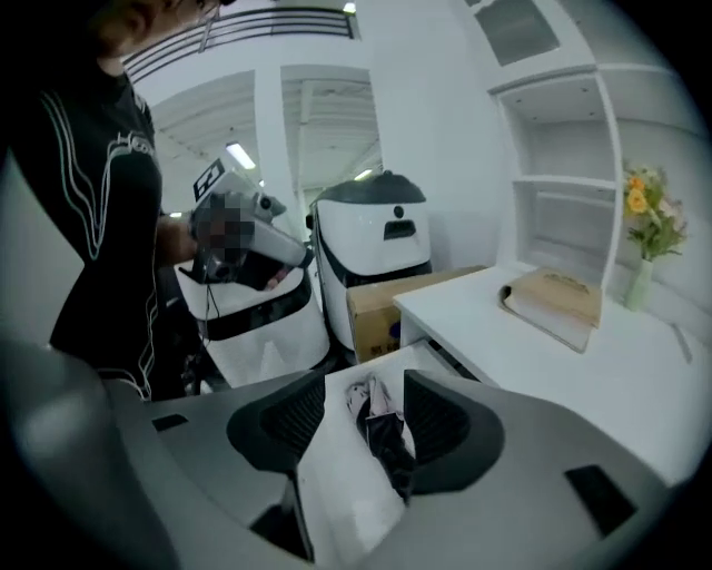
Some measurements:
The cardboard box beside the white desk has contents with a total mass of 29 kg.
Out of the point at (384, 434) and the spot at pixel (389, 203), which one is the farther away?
spot at pixel (389, 203)
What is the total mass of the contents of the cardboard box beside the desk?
The contents of the cardboard box have a total mass of 29 kg.
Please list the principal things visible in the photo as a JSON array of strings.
["person in a black shirt", "white and black machines", "cardboard box", "white desk", "book", "vase of flowers", "white shelves", "open drawer", "railing"]
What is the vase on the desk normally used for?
Holding and displaying flowers
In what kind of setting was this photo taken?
An indoor room with white walls
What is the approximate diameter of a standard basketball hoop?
About 46 centimetres (18 inches)
